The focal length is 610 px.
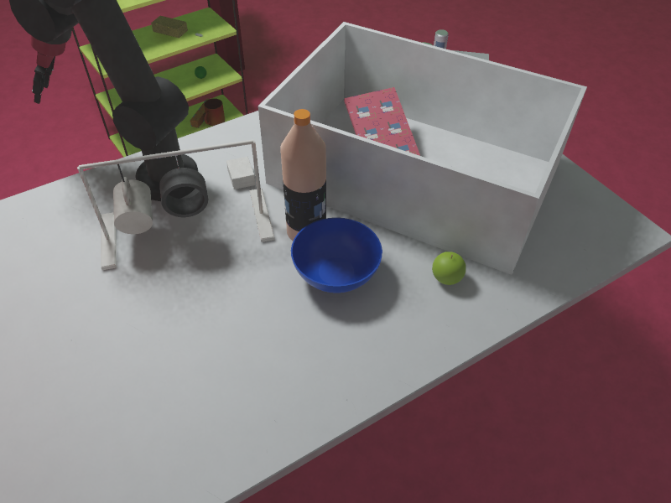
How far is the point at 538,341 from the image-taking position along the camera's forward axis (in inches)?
88.41

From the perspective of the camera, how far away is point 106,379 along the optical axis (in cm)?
111.0

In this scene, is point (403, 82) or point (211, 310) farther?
point (403, 82)

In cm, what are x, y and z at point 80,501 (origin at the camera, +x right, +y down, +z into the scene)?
(-40.3, 39.5, 96.7)

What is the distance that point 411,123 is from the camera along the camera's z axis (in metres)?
1.611

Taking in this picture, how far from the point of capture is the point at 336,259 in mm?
1298

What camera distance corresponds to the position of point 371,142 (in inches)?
47.83

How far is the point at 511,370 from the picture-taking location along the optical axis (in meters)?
2.166

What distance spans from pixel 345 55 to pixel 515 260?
71.0cm

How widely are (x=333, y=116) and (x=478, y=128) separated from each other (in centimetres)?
37.8

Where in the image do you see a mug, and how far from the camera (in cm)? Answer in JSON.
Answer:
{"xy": [132, 206], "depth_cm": 123.3}

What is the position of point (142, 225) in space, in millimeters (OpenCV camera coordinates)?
(-400, -53, 1269)

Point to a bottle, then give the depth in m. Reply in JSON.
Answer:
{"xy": [304, 174], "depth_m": 1.178}

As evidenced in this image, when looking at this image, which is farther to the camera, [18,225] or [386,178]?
[18,225]

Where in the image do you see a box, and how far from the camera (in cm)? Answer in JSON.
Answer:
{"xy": [241, 173], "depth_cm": 143.2}

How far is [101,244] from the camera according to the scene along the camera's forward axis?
1.310 m

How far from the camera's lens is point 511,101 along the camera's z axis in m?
1.448

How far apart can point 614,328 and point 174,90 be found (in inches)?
71.30

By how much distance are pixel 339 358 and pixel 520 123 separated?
2.459 feet

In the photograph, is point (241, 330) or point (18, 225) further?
point (18, 225)
